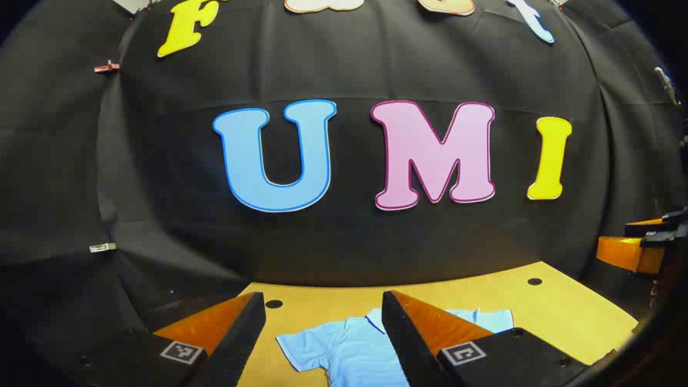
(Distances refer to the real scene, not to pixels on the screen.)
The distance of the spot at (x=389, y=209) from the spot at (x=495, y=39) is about sixty-eight centimetres.
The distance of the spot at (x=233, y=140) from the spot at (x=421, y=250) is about sixty-three centimetres.
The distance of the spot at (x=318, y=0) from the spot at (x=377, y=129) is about fifty-three centimetres.
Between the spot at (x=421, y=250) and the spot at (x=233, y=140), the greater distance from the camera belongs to the spot at (x=421, y=250).
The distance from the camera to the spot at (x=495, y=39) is forty-nine centimetres.
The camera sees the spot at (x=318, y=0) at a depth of fifty-four centimetres.
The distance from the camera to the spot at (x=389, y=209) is sixty-four centimetres.
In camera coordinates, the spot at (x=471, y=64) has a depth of fifty-four centimetres.
